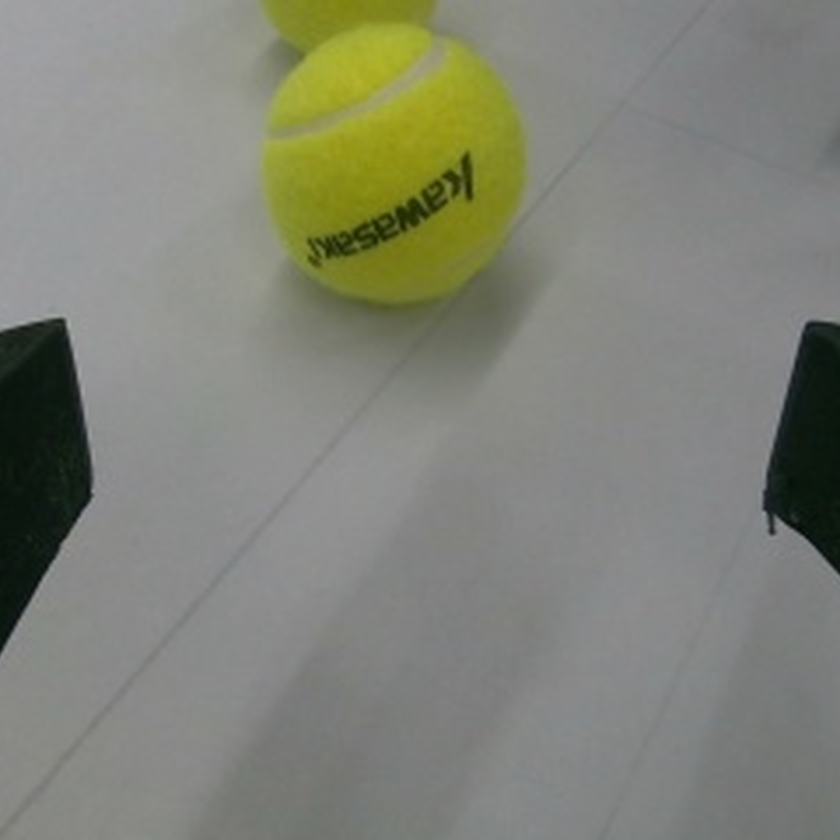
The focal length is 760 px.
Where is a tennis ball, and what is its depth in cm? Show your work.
Position in the image: (393, 148)
Edge pixels: (264, 164), (523, 164)
Size in pixels = 523 − 264 = 259 px
True size ≈ 6.1 cm
Distance from the camera = focal length × true size / size in pixels = 760 × 6.1 / 259 = 17.9 cm
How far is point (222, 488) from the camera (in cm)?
18.0
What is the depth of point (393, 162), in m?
0.164
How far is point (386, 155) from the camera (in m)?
0.163
